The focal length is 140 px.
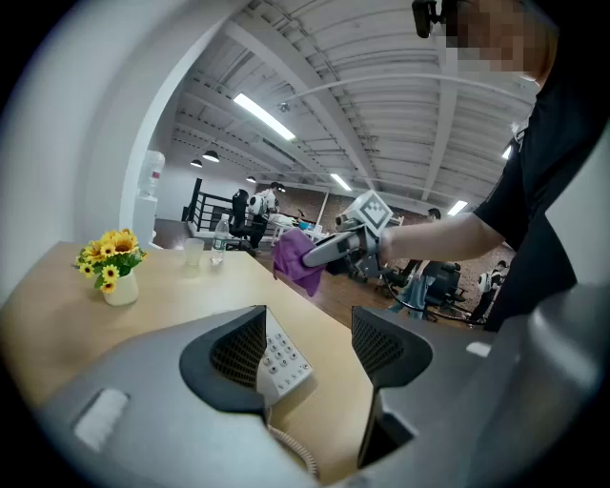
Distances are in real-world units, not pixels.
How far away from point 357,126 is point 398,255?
9.921ft

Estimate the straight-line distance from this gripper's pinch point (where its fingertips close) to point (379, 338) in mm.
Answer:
58

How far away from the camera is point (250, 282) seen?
570 mm

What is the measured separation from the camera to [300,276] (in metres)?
0.238

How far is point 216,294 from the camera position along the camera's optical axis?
0.423m

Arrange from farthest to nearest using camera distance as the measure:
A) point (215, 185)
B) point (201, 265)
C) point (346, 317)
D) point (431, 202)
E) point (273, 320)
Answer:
point (215, 185) > point (431, 202) > point (346, 317) > point (201, 265) > point (273, 320)

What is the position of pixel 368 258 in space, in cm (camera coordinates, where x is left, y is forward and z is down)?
(-11.4, 25.2, 3.2)

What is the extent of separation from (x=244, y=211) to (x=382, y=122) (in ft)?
9.813

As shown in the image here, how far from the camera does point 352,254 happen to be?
0.268 m

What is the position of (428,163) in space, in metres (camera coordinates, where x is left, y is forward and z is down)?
(-2.586, 2.282, -1.664)

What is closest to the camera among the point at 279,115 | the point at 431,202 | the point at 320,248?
the point at 320,248

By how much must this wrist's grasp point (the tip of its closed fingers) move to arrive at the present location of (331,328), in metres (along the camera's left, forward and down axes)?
(-0.076, 0.331, 0.241)

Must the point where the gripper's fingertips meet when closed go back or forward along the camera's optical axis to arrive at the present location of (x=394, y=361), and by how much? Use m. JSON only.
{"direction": "back", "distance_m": 0.062}

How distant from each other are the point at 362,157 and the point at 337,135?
0.946m

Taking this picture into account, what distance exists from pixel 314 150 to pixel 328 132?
38.35 inches

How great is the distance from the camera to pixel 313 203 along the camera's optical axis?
17.490 ft

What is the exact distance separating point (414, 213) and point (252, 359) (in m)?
5.238

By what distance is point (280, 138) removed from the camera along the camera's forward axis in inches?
126.03

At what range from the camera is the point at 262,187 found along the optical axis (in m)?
5.402

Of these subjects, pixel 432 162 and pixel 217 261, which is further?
pixel 432 162

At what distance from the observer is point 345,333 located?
431 millimetres

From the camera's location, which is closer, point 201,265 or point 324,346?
point 324,346

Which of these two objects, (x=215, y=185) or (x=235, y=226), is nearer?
(x=235, y=226)

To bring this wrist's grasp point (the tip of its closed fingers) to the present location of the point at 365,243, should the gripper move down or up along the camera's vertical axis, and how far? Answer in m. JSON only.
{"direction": "up", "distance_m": 0.050}

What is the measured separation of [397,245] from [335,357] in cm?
33.1

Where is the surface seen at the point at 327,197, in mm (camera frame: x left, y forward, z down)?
(-779, 5195, -1639)

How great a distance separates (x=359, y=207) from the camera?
23.7 centimetres
